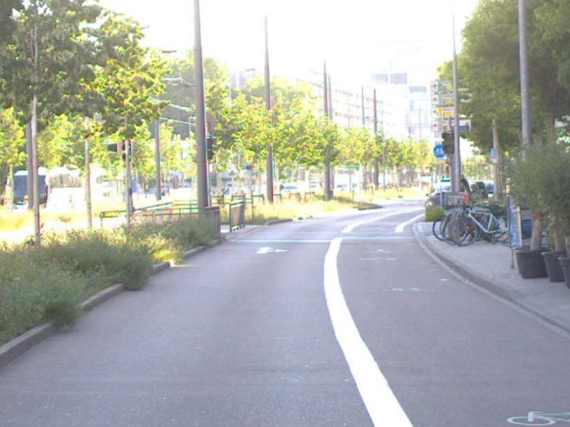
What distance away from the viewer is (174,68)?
56.5 metres

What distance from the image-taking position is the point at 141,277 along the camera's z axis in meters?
35.2

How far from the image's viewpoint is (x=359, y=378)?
19963 millimetres

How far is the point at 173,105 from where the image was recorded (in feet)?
187

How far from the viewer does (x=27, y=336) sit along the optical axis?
23864 millimetres

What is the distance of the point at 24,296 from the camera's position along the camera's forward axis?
904 inches

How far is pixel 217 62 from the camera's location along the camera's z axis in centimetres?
7022

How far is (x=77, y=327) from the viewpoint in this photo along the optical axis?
25.4m
